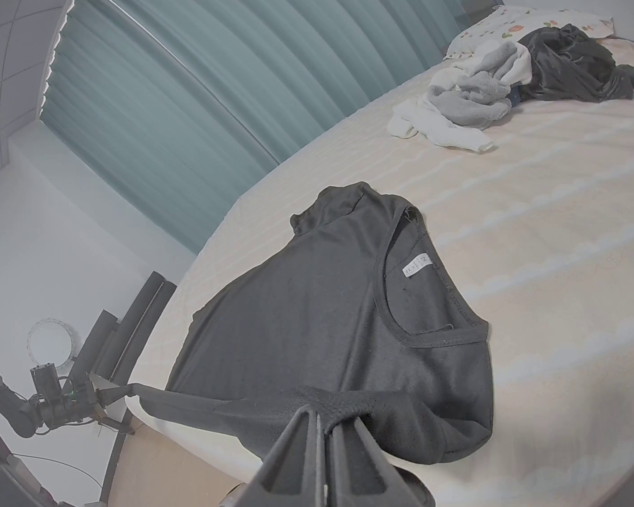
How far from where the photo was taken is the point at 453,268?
0.685ft

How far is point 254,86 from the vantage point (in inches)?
53.74

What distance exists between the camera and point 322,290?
0.313 meters

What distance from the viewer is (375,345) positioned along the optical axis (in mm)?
197

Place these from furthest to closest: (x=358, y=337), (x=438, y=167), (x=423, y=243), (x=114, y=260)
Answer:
(x=114, y=260) > (x=438, y=167) > (x=423, y=243) > (x=358, y=337)

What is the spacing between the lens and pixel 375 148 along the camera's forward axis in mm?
553

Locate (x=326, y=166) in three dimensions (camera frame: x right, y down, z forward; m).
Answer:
(0.029, -0.269, 0.707)

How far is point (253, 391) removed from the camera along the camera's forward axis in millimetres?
258

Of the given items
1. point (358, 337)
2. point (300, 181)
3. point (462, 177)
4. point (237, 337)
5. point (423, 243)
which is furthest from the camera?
point (300, 181)

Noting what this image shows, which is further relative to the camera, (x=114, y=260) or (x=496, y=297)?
(x=114, y=260)

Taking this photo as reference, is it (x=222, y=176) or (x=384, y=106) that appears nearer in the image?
(x=384, y=106)

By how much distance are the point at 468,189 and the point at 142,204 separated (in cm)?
283.5

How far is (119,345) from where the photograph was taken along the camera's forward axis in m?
1.616

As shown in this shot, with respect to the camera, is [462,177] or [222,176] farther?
[222,176]

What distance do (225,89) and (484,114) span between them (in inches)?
65.87

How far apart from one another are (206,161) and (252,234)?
145.9cm

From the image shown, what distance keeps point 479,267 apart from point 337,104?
1560 millimetres

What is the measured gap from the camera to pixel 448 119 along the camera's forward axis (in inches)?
13.93

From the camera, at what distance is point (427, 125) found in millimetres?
377

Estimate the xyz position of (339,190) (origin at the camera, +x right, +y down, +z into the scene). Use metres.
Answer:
(0.046, -0.131, 0.477)

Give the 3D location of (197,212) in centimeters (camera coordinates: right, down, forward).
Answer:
(-119.9, -43.2, 219.3)

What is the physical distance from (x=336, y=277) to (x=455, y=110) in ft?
1.150

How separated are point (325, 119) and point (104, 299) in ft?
8.110
